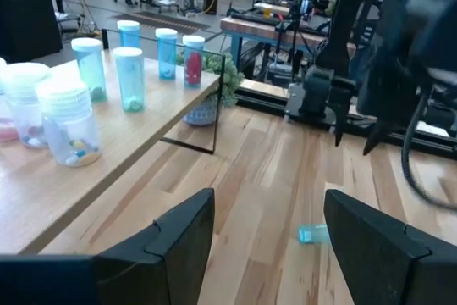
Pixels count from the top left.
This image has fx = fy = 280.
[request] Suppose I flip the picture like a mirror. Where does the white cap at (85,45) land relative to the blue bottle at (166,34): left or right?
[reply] right
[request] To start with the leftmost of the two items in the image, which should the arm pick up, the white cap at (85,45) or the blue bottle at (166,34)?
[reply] the white cap
